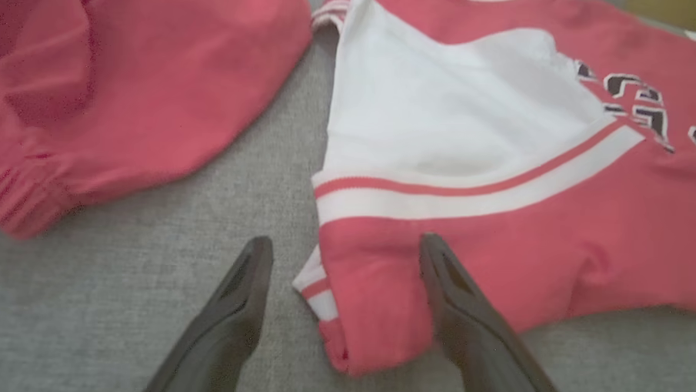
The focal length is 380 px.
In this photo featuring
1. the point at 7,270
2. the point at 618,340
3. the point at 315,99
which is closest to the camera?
the point at 7,270

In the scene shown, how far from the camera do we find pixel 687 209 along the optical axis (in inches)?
5.90

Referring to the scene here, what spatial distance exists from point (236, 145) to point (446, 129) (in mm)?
80

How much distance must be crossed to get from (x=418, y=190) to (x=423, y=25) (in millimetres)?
120

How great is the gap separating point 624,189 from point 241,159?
0.481 ft

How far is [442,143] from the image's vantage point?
14.3 cm

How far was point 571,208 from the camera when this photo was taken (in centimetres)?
13.5

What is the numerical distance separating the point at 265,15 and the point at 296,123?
0.044 meters

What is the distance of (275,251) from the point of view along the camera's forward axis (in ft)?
0.388

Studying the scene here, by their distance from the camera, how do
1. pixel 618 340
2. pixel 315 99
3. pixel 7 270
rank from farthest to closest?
pixel 315 99
pixel 618 340
pixel 7 270

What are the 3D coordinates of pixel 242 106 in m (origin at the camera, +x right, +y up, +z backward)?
(-0.039, 0.033, -0.139)

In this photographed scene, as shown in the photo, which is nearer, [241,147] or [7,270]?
[7,270]

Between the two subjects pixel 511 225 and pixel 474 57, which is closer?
pixel 511 225

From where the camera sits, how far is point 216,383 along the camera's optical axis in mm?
66

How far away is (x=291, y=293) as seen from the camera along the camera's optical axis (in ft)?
0.368

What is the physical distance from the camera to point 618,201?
14.1 centimetres

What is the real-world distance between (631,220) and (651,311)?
1.37 inches

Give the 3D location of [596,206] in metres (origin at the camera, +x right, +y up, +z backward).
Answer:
(0.092, -0.004, -0.138)

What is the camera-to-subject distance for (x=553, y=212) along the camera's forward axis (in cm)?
13.3

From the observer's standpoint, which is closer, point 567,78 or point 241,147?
point 241,147

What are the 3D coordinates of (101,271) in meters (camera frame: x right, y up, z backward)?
(-0.070, -0.022, -0.105)

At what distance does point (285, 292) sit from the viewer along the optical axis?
0.112 metres

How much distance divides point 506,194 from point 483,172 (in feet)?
0.038
